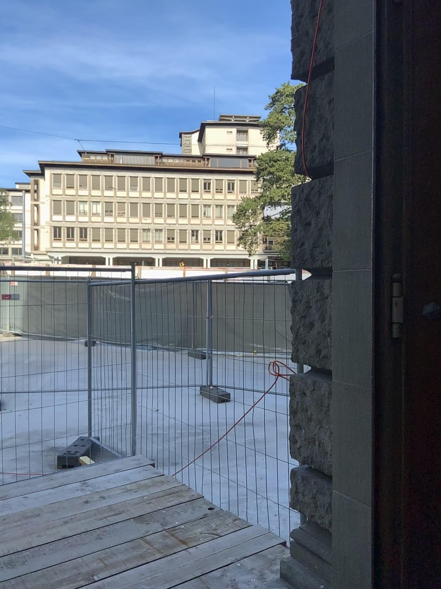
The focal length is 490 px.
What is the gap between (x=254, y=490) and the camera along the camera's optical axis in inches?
174

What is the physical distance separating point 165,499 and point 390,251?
8.89 ft

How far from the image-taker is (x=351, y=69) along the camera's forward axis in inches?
83.5

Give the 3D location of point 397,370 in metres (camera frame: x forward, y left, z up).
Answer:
(1.81, -0.66, -0.30)

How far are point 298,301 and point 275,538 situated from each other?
1638 millimetres

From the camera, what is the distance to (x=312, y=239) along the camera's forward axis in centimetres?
245

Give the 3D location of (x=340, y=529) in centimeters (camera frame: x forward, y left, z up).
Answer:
(222, -55, -109)

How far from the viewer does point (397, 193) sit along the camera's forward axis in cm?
177

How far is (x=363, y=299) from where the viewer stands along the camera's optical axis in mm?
2119

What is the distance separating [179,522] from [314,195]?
2.34 metres

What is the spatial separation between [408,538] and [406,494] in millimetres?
153

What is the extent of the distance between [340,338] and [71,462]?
3.52 m

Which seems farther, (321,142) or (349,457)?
(321,142)

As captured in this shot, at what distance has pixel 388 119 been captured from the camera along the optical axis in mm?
1792

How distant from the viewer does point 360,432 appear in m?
2.13

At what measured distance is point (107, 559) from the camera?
2852 mm

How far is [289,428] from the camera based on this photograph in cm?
265

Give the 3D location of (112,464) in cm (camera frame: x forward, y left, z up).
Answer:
(445, 97, -160)

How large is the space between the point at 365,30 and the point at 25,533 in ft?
11.1
